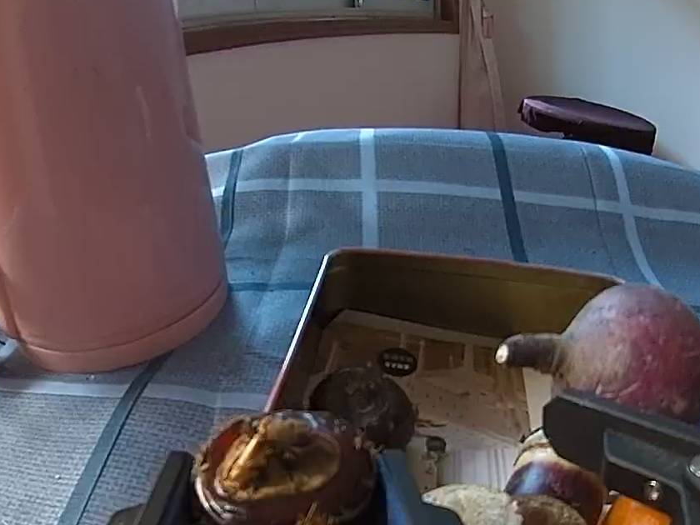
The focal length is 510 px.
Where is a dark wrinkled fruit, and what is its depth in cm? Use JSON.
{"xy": [282, 486], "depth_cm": 9.9}
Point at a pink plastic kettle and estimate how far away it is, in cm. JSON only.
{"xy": [47, 23], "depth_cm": 16.9}
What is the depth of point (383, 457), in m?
0.112
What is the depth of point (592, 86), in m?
1.919
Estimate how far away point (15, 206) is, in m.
0.210
